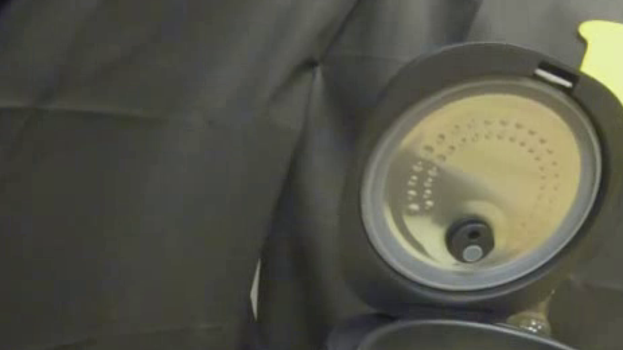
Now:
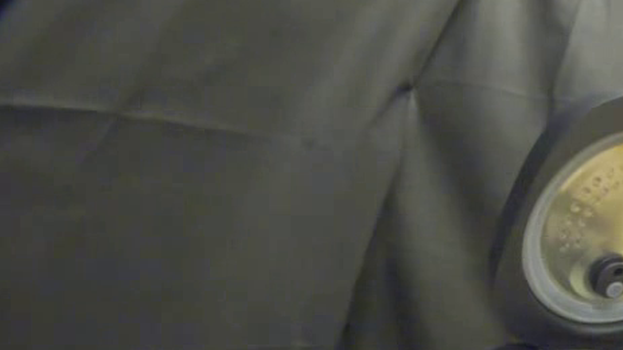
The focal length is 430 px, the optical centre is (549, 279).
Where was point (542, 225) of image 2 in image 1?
[385, 185]
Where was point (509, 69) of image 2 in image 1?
[414, 41]
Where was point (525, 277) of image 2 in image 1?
[371, 242]
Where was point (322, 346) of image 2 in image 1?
[228, 327]
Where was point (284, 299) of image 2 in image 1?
[188, 280]
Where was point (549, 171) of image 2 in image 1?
[382, 126]
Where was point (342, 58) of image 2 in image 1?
[247, 36]
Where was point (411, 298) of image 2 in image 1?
[314, 276]
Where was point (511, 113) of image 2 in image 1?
hidden
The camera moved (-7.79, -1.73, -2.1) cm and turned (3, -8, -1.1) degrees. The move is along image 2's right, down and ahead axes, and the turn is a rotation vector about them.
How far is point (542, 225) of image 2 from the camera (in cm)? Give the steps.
In image 1: (385, 185)
Lens distortion: too large to triangulate
Depth ≈ 34.7 cm
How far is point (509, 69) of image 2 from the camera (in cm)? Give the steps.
In image 1: (414, 41)
Lens distortion: too large to triangulate
Depth ≈ 83.0 cm
